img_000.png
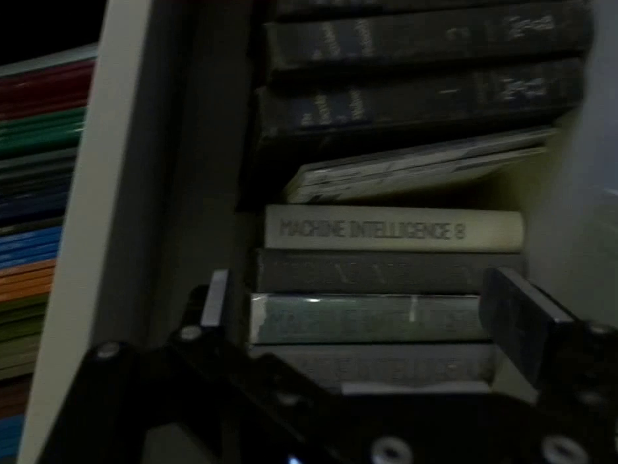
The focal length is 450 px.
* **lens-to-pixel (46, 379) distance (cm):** 22
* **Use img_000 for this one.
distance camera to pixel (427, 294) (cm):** 43
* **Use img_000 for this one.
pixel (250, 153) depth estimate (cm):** 42
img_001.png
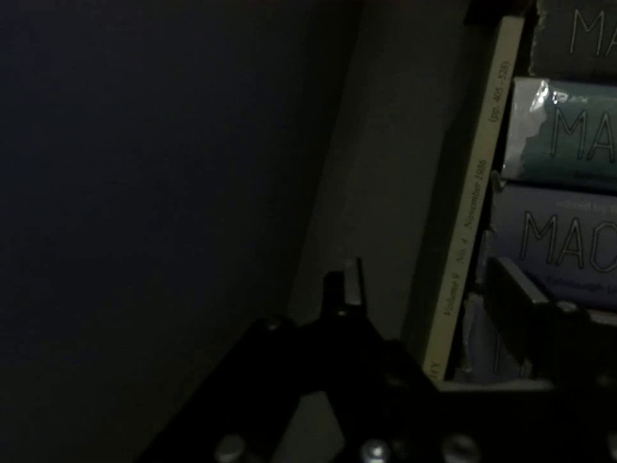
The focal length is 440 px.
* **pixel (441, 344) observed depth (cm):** 17
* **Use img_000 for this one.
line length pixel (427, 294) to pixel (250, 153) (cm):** 21
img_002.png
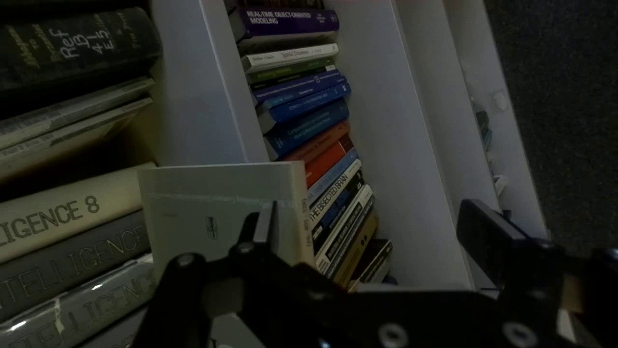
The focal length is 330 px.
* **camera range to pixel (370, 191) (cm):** 63
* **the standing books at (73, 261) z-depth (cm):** 27
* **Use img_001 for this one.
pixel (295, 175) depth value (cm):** 27
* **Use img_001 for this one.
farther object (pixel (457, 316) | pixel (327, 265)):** pixel (327, 265)
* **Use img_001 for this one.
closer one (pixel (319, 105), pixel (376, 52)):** pixel (319, 105)
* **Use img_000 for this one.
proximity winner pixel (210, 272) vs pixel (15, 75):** pixel (15, 75)
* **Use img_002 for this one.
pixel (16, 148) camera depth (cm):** 24
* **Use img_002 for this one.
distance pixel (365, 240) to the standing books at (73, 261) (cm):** 44
